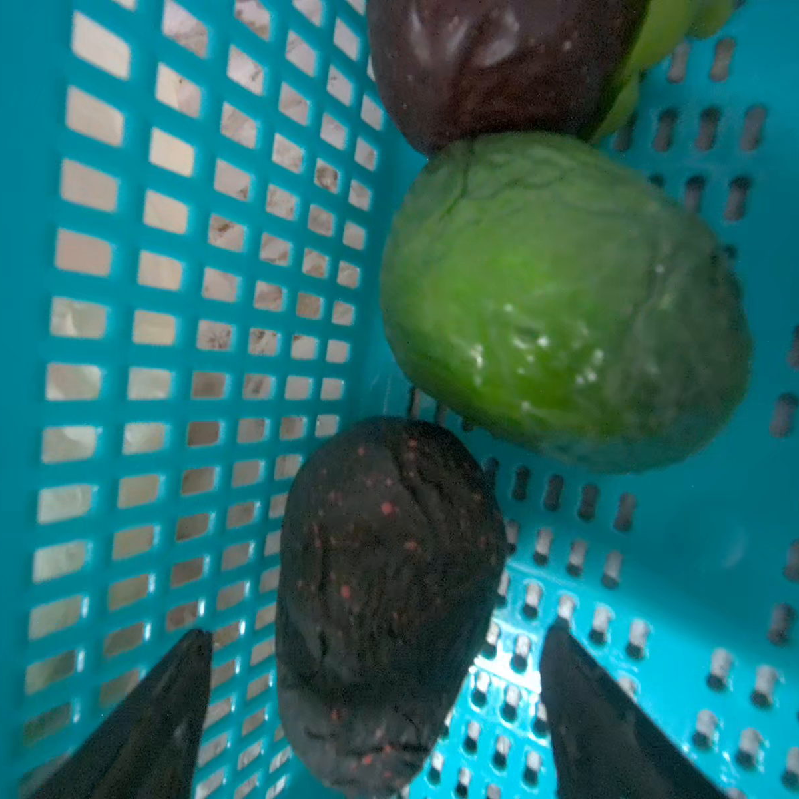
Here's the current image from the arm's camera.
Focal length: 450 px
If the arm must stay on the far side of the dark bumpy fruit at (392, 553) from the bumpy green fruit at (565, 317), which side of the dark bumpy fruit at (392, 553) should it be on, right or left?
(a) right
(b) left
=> b
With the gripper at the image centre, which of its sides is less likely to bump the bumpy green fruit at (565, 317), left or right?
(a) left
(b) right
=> a
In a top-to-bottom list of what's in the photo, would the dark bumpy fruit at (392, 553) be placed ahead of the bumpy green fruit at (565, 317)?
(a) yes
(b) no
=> b
